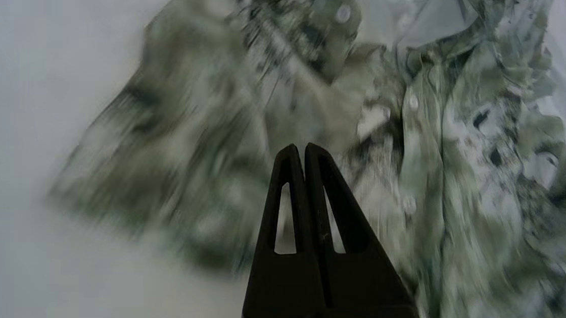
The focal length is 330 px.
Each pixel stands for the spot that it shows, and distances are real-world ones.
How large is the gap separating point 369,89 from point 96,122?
239mm

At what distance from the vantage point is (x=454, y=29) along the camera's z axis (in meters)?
0.36

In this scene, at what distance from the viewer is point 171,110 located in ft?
0.86

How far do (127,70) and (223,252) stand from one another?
0.546ft

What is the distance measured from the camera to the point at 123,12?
0.28 meters

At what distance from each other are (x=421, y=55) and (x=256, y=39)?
7.06 inches

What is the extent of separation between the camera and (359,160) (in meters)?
0.29

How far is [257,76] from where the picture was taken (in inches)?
11.10

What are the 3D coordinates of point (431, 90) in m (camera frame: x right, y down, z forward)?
(0.155, -0.072, 0.348)

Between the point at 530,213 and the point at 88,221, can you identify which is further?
the point at 530,213

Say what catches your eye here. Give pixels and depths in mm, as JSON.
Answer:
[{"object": "shirt", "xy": [354, 135], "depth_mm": 295}]

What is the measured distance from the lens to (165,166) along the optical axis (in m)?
0.25

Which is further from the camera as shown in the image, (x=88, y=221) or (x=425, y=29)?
(x=425, y=29)

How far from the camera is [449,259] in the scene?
0.30 m

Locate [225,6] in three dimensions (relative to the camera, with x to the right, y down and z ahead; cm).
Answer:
(-5.2, -13.7, 29.8)

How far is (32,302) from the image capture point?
0.21 metres

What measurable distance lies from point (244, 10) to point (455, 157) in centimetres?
25.3
